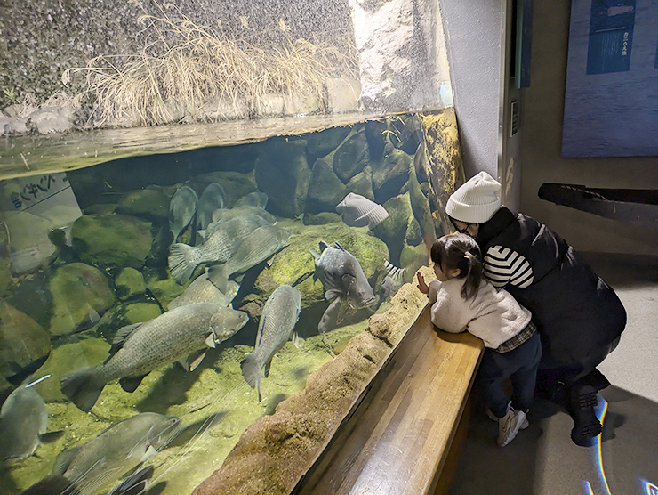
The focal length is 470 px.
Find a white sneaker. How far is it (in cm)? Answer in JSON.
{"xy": [509, 426], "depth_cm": 165.1}
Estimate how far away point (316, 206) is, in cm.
137.0
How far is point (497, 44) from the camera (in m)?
2.219
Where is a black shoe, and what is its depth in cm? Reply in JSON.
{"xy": [583, 414], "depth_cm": 166.8}
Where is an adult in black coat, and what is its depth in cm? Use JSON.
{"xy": [547, 295], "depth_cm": 162.5}
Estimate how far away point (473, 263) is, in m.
1.507
